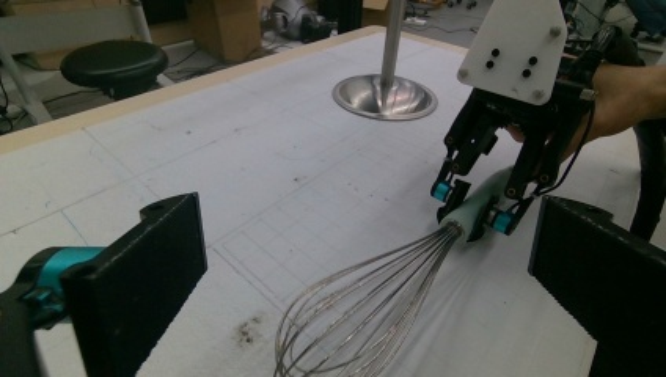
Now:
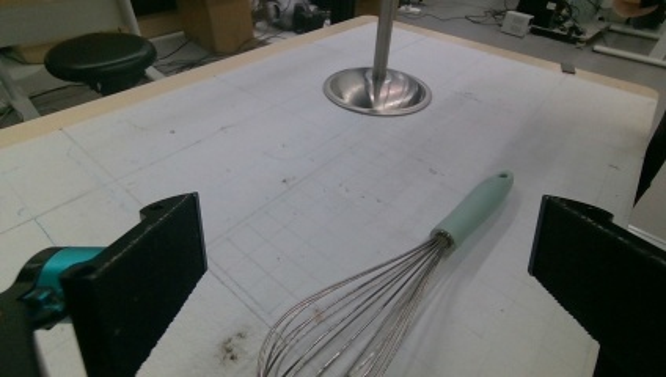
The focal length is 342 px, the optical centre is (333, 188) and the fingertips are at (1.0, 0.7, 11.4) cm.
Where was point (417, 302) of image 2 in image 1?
[425, 290]
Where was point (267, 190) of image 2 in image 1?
[280, 188]
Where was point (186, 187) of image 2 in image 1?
[202, 184]
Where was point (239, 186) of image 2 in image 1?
[253, 183]
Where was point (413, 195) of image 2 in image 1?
[420, 194]
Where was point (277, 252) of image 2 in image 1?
[289, 244]
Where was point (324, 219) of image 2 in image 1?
[334, 215]
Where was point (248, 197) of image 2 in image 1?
[262, 194]
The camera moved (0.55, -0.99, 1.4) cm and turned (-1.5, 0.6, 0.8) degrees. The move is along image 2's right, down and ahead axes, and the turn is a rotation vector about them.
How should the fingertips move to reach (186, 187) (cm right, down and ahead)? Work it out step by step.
Same point in image 1: (202, 184)
Lens distortion: small
Without the rotation = (202, 184) rotated by (1.5, -0.6, -0.8) degrees = (198, 177)
Disparity in x = 198 − 186 = 12 px
Pixels from centre = 198 − 333 = -135 px
Depth = (focal length × move right − pixels from centre × move ahead) / disparity = (342 × 0.55 − (-135) × 1.4) / 12 = (188.1 − (-189)) / 12 = 377.1 / 12 = 31.4 cm
Right of the camera = (x − centre x) × depth / focal length = (186 − 333) × 31.4 / 342 = -13.5 cm
Down from the camera = (y − centre y) × depth / focal length = (187 − 188) × 31.4 / 342 = -0.1 cm
From the fingertips = (right, down, depth) − fingertips = (-13.5, -0.1, 31.4) − (1.0, 0.7, 11.4) = (-14.5, -0.8, 20.0) cm
Between the fingers? no
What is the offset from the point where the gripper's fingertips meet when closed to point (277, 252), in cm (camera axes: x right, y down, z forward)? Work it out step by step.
Same point in image 1: (289, 244)
Lens distortion: small
Without the rotation = (289, 244) rotated by (1.5, -0.6, -0.8) degrees = (286, 236)
Disparity in y = 236 − 252 = -16 px
Pixels from centre = 236 − 188 = 48 px
Depth = (focal length × move down − pixels from centre × move ahead) / disparity = (342 × (-0.99) − 48 × 1.4) / (-16) = (-338.58 − 67.2) / (-16) = -405.78 / (-16) = 25.4 cm
Right of the camera = (x − centre x) × depth / focal length = (277 − 333) × 25.4 / 342 = -4.2 cm
Down from the camera = (y − centre y) × depth / focal length = (252 − 188) × 25.4 / 342 = 4.8 cm
From the fingertips = (right, down, depth) − fingertips = (-4.2, 4.8, 25.4) − (1.0, 0.7, 11.4) = (-5.2, 4.1, 14.0) cm
Between the fingers? no
